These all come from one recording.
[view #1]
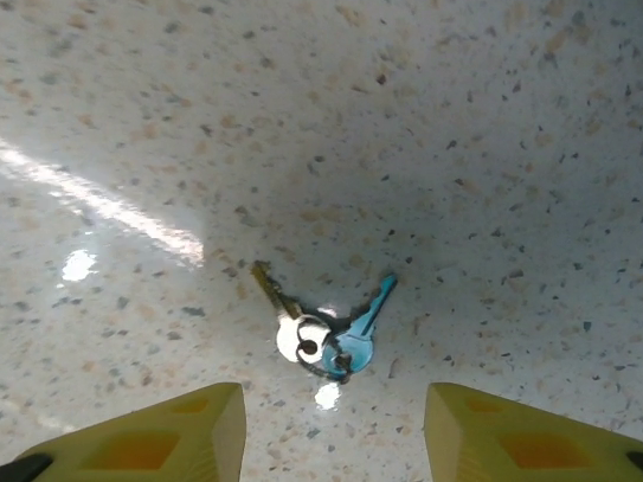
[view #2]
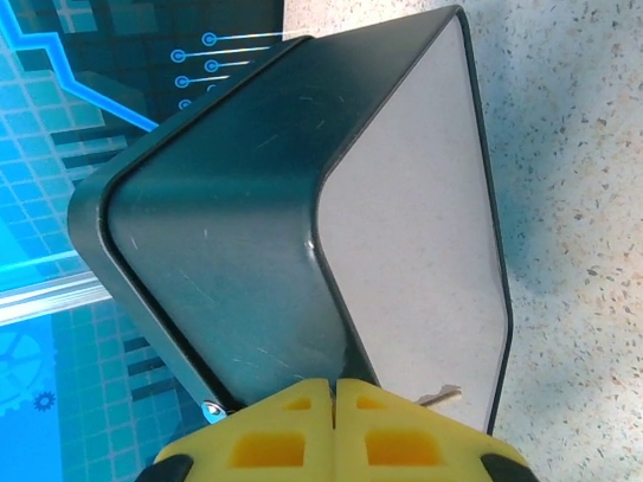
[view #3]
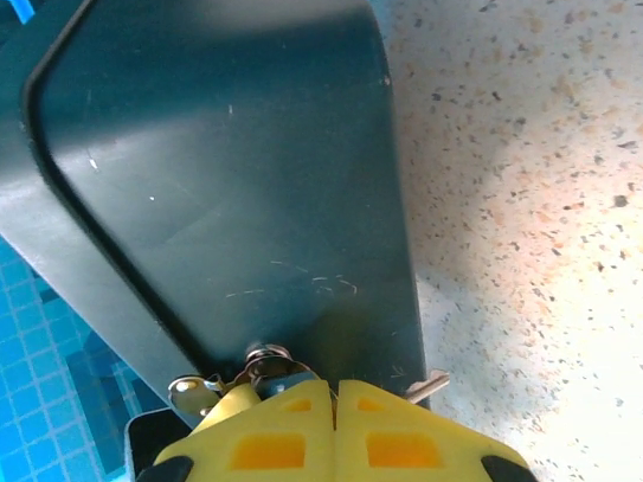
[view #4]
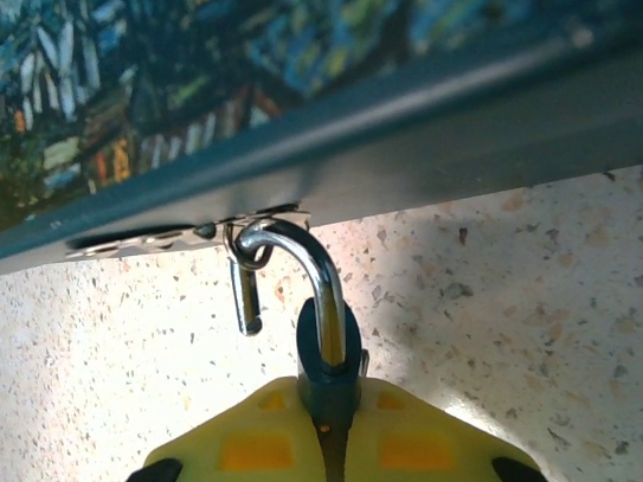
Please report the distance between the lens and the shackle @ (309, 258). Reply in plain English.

By my estimate, the shackle @ (309, 258) is 0.068 meters from the camera.

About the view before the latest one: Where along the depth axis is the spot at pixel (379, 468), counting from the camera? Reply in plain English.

The spot at pixel (379, 468) appears at a camera distance of 0.061 meters.

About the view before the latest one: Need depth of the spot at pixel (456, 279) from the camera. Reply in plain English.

The depth of the spot at pixel (456, 279) is 0.206 meters.

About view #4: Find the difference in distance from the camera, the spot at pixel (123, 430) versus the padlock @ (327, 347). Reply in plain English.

Subtracting the depth of the padlock @ (327, 347) from that of the spot at pixel (123, 430) gives 0.124 meters.

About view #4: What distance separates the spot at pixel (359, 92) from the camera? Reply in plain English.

The spot at pixel (359, 92) sits 0.037 meters from the camera.

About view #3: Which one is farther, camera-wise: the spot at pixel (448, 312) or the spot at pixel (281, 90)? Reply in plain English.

Between the spot at pixel (281, 90) and the spot at pixel (448, 312), the one that lies farther from the camera is the spot at pixel (448, 312).

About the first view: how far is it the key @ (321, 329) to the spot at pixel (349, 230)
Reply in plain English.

The direct distance between the key @ (321, 329) and the spot at pixel (349, 230) works out to 0.027 meters.

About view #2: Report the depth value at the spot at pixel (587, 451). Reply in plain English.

The spot at pixel (587, 451) sits 0.242 meters from the camera.

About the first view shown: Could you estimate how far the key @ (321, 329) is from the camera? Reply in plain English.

The distance from the camera to the key @ (321, 329) is 0.120 meters.

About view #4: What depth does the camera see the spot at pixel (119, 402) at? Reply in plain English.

The spot at pixel (119, 402) lies at roughly 0.198 meters from the camera.

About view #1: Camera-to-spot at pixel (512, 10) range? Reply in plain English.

Relative to the camera, the spot at pixel (512, 10) sits at a depth of 0.098 meters.

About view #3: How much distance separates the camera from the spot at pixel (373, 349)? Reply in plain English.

The depth of the spot at pixel (373, 349) is 0.118 meters.

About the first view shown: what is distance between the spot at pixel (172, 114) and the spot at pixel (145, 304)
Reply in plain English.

In the real scene, the spot at pixel (172, 114) and the spot at pixel (145, 304) are separated by 0.048 meters, point to point.

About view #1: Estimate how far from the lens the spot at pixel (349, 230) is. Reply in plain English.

Measured from the camera, the spot at pixel (349, 230) is 0.113 meters away.

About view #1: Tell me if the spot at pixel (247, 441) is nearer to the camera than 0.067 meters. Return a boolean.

false

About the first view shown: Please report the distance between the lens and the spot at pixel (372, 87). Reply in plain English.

The spot at pixel (372, 87) has a depth from the camera of 0.102 meters.

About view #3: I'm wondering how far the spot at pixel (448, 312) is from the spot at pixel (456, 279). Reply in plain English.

From the spot at pixel (456, 279) to the spot at pixel (448, 312) it is 0.025 meters.

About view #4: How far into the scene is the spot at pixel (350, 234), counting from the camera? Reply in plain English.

The distance between the lens and the spot at pixel (350, 234) is 0.117 meters.

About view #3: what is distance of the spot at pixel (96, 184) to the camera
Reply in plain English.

From where the picture was taken, the spot at pixel (96, 184) is about 0.079 meters away.

